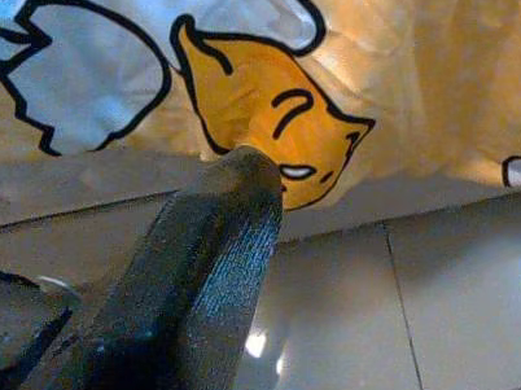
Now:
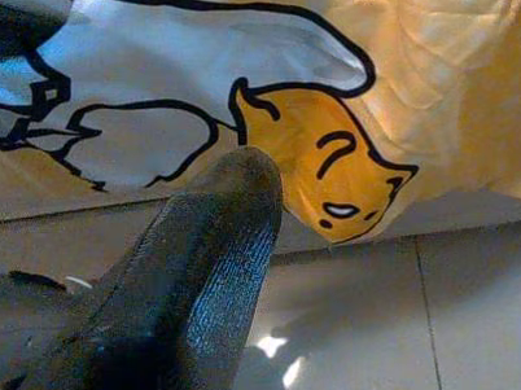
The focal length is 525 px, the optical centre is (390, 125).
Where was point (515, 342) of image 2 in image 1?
[484, 315]
